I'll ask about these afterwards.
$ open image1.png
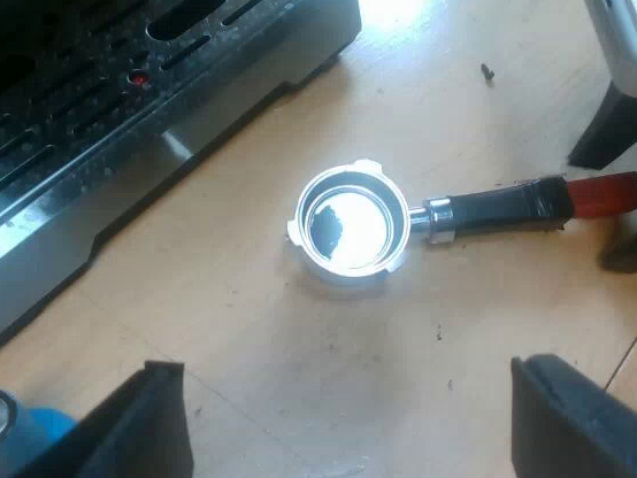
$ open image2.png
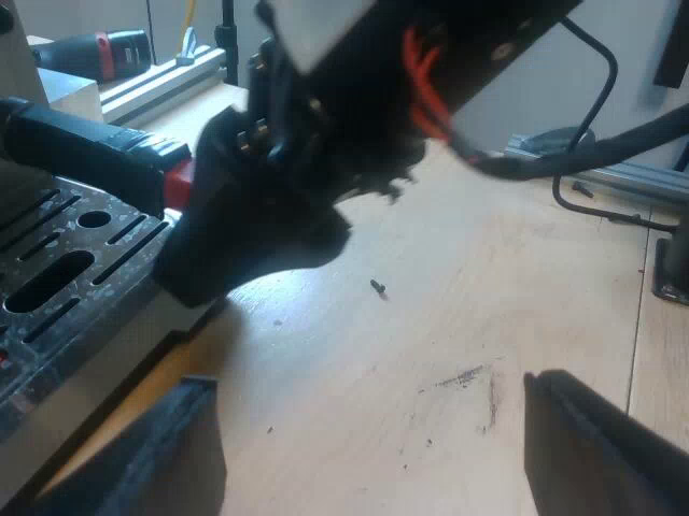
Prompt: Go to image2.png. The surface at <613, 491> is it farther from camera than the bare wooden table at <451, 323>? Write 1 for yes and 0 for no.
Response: 0

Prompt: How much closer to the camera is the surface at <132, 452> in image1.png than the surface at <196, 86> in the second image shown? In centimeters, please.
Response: 60.4 centimetres

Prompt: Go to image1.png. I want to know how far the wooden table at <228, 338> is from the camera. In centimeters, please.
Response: about 35.5 centimetres

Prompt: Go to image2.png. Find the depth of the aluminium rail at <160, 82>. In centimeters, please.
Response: about 65.0 centimetres

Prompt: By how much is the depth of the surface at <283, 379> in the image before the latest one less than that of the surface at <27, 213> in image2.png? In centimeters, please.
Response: 5.3 centimetres

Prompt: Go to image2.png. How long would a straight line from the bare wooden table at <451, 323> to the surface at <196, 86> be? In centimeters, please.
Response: about 42.4 centimetres

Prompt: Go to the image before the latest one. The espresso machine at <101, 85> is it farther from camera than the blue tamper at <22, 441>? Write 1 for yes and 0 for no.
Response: 1

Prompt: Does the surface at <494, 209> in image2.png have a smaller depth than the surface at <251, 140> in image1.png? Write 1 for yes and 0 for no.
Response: 0

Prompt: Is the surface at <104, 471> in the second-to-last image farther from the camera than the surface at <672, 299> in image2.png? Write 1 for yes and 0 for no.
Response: 0

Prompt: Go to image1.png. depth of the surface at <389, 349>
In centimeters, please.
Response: about 35.9 centimetres

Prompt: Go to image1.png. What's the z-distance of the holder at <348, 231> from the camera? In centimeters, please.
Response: about 39.1 centimetres

